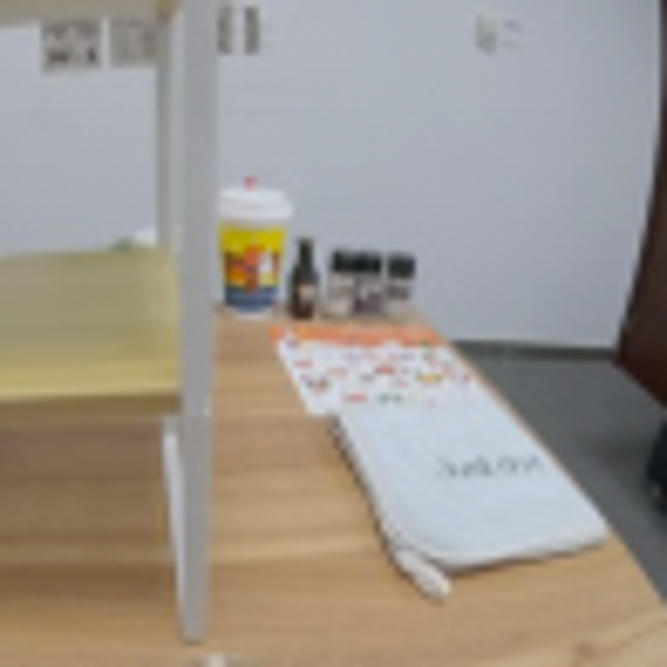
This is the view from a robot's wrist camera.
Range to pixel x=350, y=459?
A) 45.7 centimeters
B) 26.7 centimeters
A
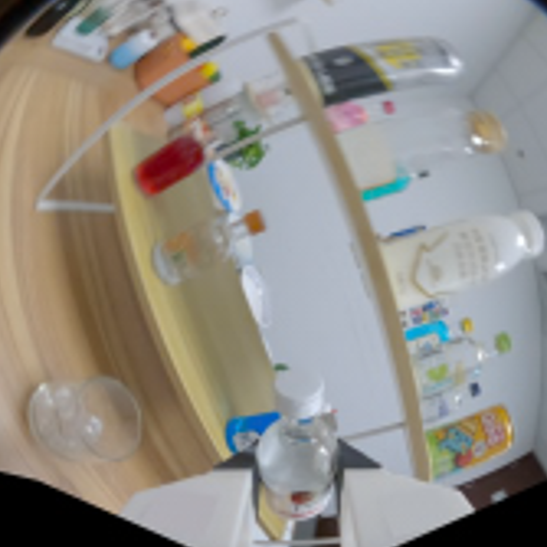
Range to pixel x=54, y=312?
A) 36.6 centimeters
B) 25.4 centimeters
B
